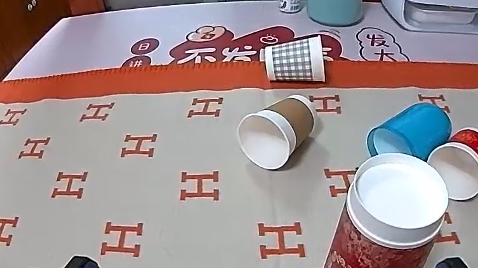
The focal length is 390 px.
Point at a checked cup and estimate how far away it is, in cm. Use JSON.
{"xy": [295, 60], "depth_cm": 58.0}
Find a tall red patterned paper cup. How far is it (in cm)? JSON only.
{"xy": [374, 260], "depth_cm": 24.1}
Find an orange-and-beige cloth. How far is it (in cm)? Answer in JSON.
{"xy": [137, 215], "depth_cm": 44.0}
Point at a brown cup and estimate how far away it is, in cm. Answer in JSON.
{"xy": [276, 130], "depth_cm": 46.0}
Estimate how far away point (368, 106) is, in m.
0.574
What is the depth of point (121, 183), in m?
0.476
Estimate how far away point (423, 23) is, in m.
0.750
